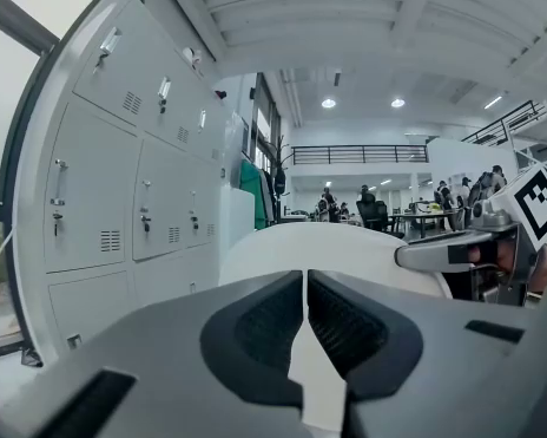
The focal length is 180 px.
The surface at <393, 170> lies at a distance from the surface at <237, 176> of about 497 centimetres.
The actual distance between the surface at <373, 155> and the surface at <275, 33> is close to 452 centimetres.
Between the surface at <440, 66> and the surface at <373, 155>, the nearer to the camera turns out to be the surface at <440, 66>.
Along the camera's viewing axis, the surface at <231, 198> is 118 centimetres out.
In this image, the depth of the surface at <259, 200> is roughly 202 centimetres.
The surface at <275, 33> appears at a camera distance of 124 centimetres.
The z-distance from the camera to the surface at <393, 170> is 446 centimetres.
